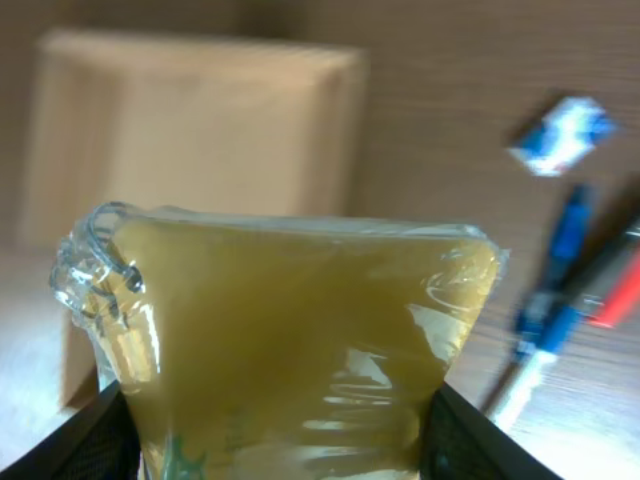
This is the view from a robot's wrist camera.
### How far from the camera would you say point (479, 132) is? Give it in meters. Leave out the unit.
0.346

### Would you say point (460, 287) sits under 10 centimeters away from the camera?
yes

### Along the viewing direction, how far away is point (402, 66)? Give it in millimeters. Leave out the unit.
348

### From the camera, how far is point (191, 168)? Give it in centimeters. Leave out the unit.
28.3

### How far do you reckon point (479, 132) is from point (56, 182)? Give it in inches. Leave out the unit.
12.3

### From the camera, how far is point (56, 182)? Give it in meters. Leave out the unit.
0.282

